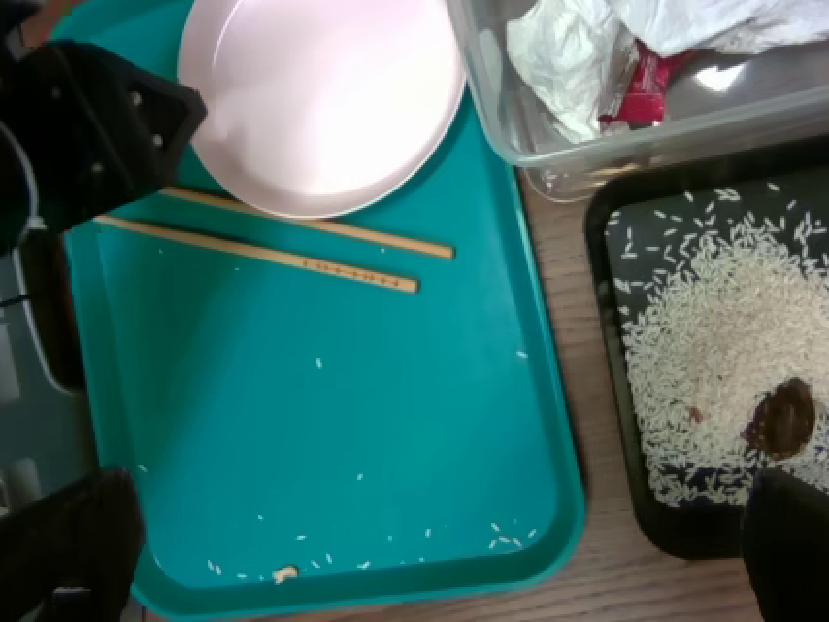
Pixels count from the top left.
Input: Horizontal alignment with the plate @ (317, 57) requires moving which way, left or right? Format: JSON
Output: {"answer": "left"}
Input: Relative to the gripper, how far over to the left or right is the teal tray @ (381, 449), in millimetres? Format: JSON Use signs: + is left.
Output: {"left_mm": 36}
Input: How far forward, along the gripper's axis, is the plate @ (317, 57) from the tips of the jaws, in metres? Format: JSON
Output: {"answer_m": 0.340}
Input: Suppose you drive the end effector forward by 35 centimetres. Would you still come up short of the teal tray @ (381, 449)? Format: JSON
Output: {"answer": false}
